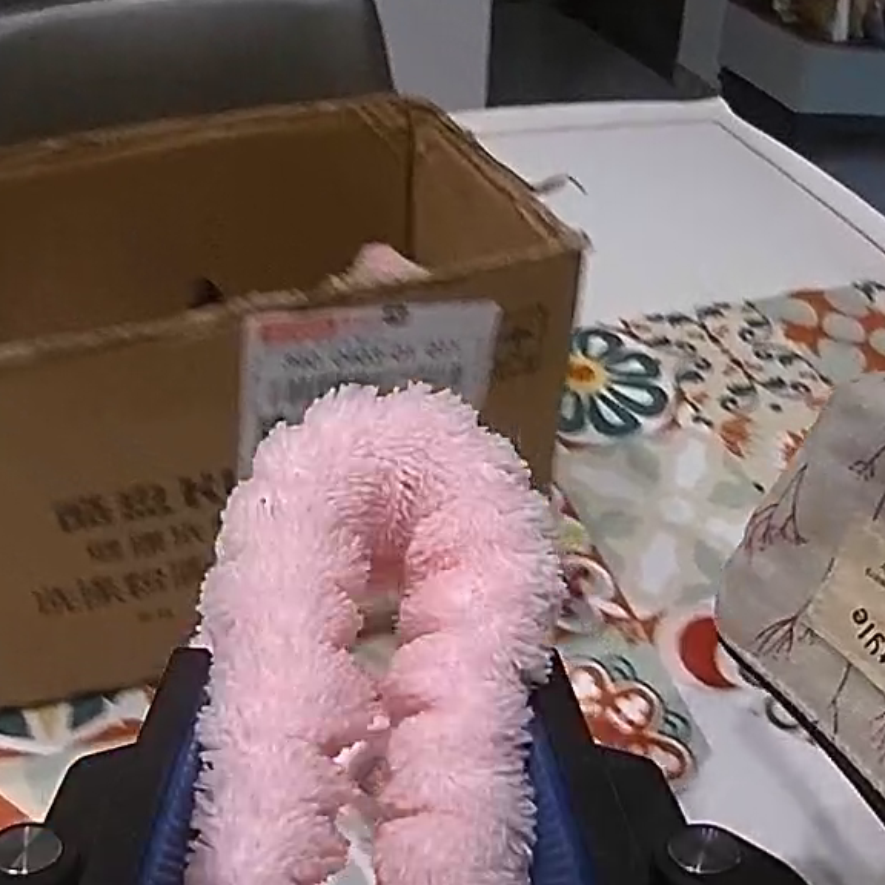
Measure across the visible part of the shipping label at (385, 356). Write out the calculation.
Physical size ≈ 7.7 cm
Endpoints: (241, 395), (501, 326)
Size in the image = √((501 - 241)² + (395 - 326)²) = 269 px
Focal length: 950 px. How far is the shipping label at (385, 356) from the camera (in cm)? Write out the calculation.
Depth = focal length × physical size / size in the image = 950 × 7.7 / 269 = 27.2 cm
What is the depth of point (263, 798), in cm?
9.2
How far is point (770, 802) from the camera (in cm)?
29.1
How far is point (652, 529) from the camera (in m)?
0.39
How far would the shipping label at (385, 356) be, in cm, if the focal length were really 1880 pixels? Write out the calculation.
Depth = focal length × physical size / size in the image = 1880 × 7.7 / 269 = 53.8 cm
